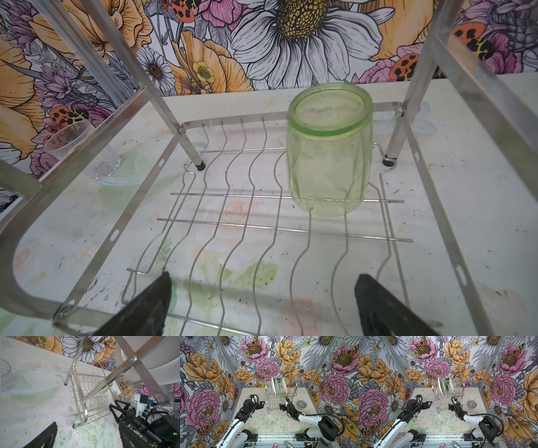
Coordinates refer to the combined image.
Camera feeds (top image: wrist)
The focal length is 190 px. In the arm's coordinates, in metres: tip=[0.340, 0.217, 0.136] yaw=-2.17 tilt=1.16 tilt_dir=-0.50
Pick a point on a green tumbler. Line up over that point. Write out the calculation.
Green tumbler: pixel (328, 156)
Where the gripper would land: (290, 314)
Error right in the image ≈ 0.050 m
Error up in the image ≈ 0.078 m
Image right, in the arm's axes = (cos(yaw), sin(yaw)) = (cos(-2.17), sin(-2.17)) = (-0.564, -0.826)
Image up, in the arm's axes = (-sin(yaw), cos(yaw)) = (0.826, -0.564)
Move = error right * image right + error up * image up = 0.050 * (-0.564, -0.826) + 0.078 * (0.826, -0.564) = (0.036, -0.085) m
Goal = tip + move = (0.340, 0.217) + (0.036, -0.085) = (0.376, 0.132) m
Length of the move = sqrt(0.036^2 + (-0.085)^2) = 0.092 m
Lined up before the move (within 0.02 m)? 0.092 >= 0.02, so no
